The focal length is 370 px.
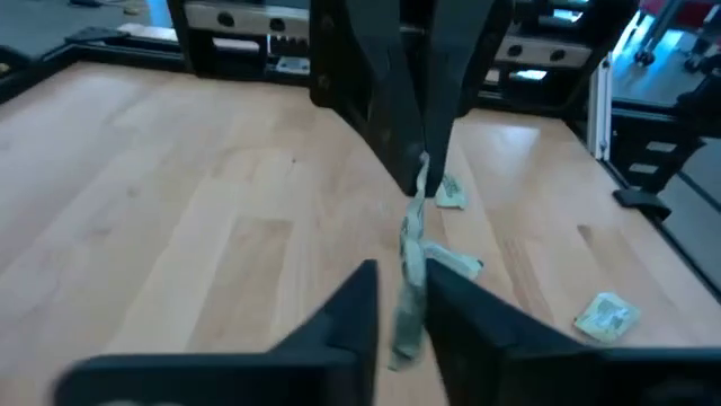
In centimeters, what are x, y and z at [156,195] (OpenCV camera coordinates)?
(-18.6, -1.1, 32.6)

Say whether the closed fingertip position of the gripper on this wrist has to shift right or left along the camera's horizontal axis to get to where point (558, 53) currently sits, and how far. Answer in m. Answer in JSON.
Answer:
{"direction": "right", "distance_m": 0.077}

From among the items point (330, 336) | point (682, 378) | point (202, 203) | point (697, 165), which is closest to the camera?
point (682, 378)

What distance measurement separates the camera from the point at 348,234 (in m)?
0.318

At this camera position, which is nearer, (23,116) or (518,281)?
(518,281)

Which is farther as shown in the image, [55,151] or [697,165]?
[697,165]

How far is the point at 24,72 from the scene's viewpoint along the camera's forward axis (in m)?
0.432

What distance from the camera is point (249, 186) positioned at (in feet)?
1.147

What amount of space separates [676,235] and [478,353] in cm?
43.5

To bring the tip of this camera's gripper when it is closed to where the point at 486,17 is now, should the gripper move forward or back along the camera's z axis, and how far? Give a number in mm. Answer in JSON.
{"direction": "forward", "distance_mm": 19}

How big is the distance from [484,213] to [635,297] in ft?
0.463

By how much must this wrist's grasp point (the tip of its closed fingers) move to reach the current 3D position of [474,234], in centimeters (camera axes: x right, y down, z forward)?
(9.3, 0.5, 22.8)

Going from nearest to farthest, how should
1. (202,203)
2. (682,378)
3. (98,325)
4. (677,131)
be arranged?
(682,378) → (98,325) → (202,203) → (677,131)

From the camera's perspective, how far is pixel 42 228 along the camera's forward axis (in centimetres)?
28.2

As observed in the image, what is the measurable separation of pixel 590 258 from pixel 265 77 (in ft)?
1.518

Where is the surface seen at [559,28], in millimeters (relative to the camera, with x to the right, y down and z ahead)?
(88, -80, 161)

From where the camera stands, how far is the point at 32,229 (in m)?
0.281

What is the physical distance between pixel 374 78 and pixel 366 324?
0.082 meters

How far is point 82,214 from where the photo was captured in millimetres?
298

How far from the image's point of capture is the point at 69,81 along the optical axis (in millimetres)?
463

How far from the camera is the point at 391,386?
0.224m

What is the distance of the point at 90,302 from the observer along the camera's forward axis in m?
0.241

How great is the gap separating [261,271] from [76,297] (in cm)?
12.2

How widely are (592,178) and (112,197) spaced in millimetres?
514

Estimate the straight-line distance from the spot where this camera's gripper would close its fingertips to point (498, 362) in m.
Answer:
0.052

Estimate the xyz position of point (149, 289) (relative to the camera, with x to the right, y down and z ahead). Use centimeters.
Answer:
(-15.0, 5.7, 25.4)
